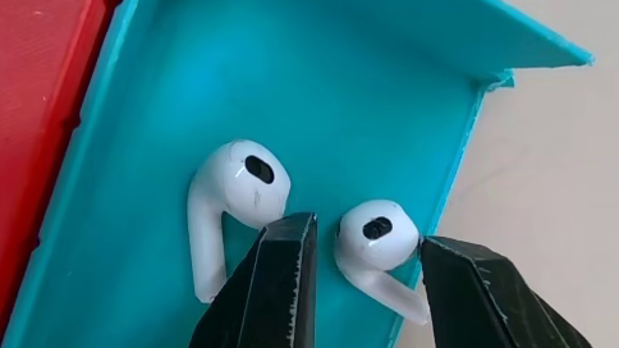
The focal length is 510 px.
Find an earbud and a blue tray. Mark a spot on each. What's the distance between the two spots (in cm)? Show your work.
Earbud: at (379, 238), depth ~ 10.6 cm
Blue tray: at (296, 31), depth ~ 10.5 cm
Difference across the image ~ 4.7 cm
Depth difference = 10.6 - 10.5 = 0.1 cm
Straight-line distance = sqrt(difference across the image**2 + depth difference**2) = sqrt(4.7**2 + 0.1**2) = 4.7 cm
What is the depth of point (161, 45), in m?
0.097
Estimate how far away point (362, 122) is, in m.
0.112
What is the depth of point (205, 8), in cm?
9.8
